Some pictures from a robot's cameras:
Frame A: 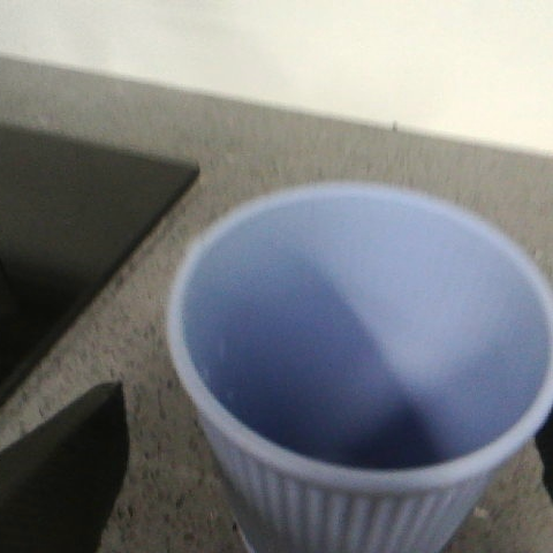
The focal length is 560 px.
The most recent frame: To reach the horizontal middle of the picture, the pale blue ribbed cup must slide left.
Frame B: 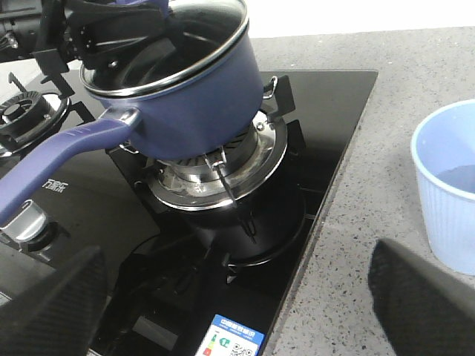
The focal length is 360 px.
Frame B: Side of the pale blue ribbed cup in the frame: right.
